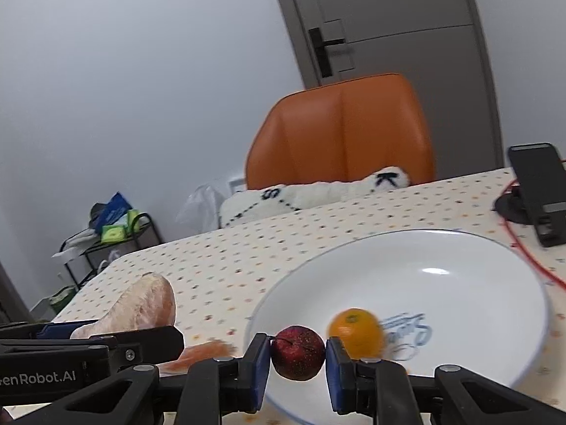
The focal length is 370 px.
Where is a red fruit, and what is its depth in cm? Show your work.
Pixel: (296, 348)
Opposite edges: (297, 326), (297, 380)
Size in pixels = 380 - 326 = 54 px
Real size ≈ 2.0 cm
Depth = focal length × real size / size in pixels = 370 × 2.0 / 54 = 13.7 cm
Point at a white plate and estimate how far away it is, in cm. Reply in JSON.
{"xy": [455, 298], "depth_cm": 26.4}
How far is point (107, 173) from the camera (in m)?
1.850
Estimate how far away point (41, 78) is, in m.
1.573
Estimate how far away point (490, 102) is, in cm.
148.0
